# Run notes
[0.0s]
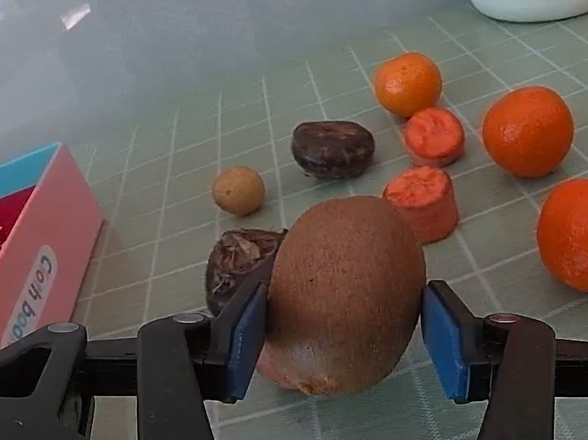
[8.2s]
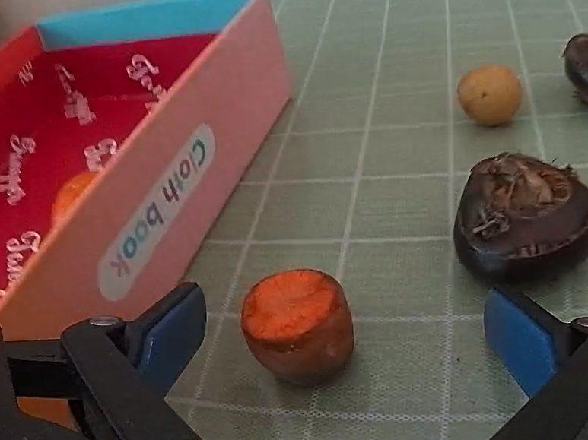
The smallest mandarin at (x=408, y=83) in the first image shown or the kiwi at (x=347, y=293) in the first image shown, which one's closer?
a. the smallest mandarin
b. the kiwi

b

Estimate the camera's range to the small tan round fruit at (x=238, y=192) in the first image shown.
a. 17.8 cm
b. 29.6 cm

b

